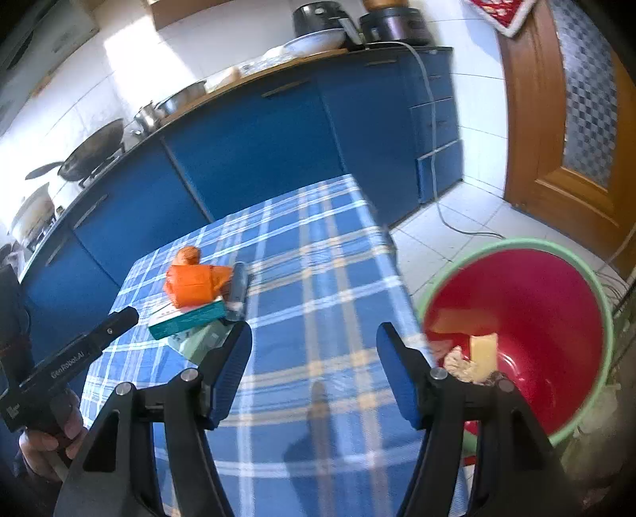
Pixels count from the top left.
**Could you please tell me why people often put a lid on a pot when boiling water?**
A lid keeps the heat in, so the water boils faster.

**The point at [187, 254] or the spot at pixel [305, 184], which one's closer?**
point at [187, 254]

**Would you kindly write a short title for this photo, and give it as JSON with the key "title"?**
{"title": "Robot Grippers at a Plaid-Covered Kitchen Table"}

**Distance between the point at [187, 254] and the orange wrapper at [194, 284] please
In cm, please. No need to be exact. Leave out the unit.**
8

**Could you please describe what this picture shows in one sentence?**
Robot gripper jaws reach towards a table with a blue plaid cloth and a few packages on it, in a kitchen with blue cabinets, a wooden door and a large bin.

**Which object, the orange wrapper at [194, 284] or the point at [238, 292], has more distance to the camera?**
point at [238, 292]

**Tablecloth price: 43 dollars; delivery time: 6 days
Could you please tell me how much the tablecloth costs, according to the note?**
The tablecloth costs 43 dollars.

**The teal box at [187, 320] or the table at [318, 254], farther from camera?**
table

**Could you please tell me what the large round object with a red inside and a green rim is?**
A bin or tub

